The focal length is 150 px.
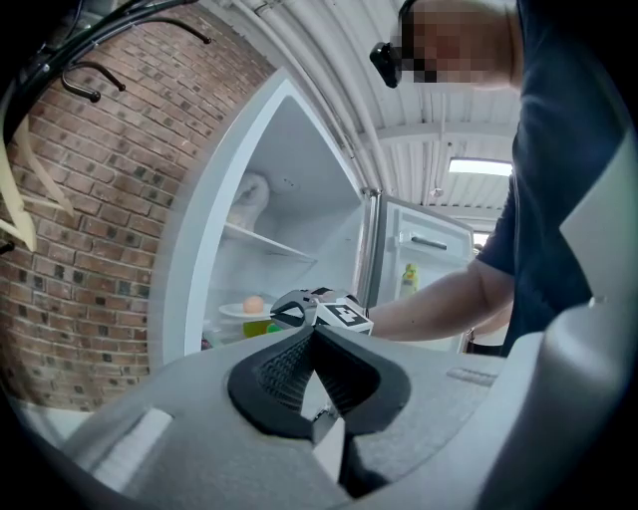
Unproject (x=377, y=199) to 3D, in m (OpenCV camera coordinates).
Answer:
(0.212, -0.194, 0.508)

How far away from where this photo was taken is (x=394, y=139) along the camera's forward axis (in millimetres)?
1389

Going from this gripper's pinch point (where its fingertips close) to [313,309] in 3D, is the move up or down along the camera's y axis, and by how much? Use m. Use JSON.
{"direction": "down", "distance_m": 0.032}

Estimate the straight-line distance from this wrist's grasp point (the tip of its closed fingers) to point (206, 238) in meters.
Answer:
0.134

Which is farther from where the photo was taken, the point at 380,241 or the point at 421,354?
the point at 380,241

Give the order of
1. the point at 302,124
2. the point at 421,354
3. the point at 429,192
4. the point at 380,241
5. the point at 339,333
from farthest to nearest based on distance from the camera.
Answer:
the point at 429,192 > the point at 380,241 > the point at 302,124 > the point at 339,333 > the point at 421,354

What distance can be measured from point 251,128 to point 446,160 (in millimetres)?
2683

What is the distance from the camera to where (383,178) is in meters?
1.971

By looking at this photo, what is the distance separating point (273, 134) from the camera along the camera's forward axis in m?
0.277

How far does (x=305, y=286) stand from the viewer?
0.567 metres

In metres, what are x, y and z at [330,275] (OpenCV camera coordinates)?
(0.042, 0.080, 0.530)

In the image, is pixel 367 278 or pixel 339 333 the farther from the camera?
pixel 367 278

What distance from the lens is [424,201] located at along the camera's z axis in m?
2.659

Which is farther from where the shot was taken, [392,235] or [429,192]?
[429,192]

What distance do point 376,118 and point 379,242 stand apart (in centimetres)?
185.4

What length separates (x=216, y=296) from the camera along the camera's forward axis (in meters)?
0.508

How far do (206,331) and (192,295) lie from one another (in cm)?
47.1

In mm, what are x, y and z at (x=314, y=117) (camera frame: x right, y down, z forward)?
(-9, -274, 241)

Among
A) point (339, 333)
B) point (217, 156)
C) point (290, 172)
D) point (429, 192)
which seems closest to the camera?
point (339, 333)

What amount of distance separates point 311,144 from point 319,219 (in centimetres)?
32.6

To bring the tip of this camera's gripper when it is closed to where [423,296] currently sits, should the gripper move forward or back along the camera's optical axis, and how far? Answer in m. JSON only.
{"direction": "forward", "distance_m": 0.113}

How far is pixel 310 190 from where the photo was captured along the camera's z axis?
1.610 feet

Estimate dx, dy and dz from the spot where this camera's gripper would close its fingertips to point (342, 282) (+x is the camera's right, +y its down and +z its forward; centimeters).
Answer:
(7.3, 4.7, 39.3)

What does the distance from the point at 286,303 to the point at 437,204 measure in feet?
11.878

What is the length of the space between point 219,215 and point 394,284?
0.456 m

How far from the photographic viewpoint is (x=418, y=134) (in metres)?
1.219

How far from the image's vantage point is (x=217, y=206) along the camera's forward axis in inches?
5.12
